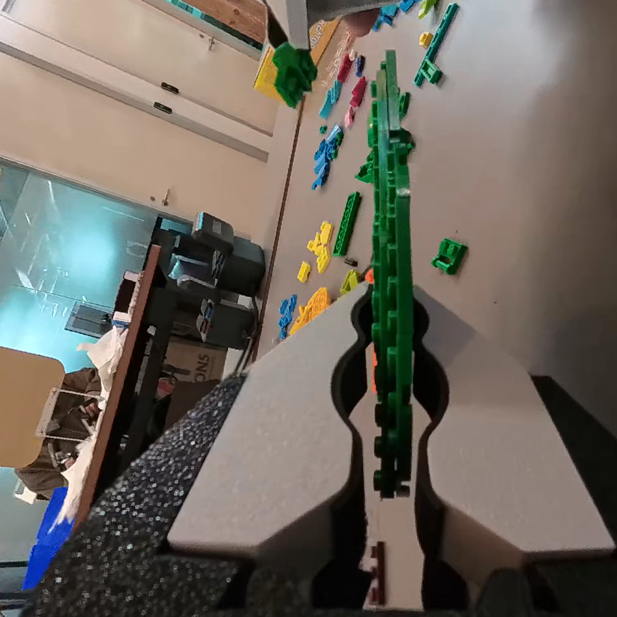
Does the green plate assembly at (391, 260) or the spot at (311, 539) sit farther from the camera? -> green plate assembly at (391, 260)
What is the distance between the camera and the spot at (528, 138), in cm? Digits only. -> 17.4
Find the distance between the spot at (530, 399) and the camera. [cm] Digits only. -> 8.2
Find out if the spot at (472, 518) is farther than 3cm from the camera -> yes
Checking: how far is the spot at (148, 274) from my camera right now, in cm? Digits only. -> 177.6
What distance is the spot at (517, 22) from the camera at, in cm? Digits only. -> 20.5
Estimate the camera's range to the spot at (427, 398). [cm] Digits only. -> 9.9
